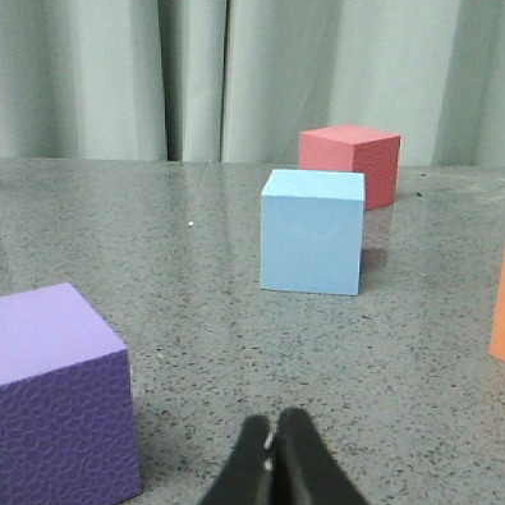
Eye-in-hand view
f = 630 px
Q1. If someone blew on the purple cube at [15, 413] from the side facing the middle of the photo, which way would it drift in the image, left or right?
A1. left

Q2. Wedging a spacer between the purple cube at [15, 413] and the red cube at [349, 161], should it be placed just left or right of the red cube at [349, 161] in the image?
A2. left

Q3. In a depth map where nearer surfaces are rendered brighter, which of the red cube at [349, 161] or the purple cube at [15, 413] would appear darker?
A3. the red cube

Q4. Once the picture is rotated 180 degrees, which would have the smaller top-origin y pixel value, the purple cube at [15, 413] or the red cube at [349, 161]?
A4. the purple cube

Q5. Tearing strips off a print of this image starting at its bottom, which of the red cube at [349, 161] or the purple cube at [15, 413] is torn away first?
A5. the purple cube

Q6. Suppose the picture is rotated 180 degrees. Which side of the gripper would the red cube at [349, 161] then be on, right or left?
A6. left

